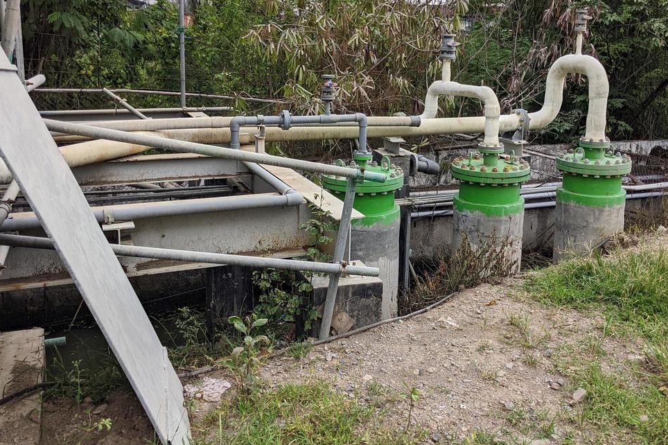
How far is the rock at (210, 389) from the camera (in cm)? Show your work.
Edge pixels: (184, 386), (228, 390)
True span: about 20.5 cm
Span in the image = sqrt((228 - 184)^2 + (390 - 386)^2) = 44 px
Focal length: about 620 px
Depth = focal length * true span / span in the image = 620 * 20.5 / 44 = 288.9 cm
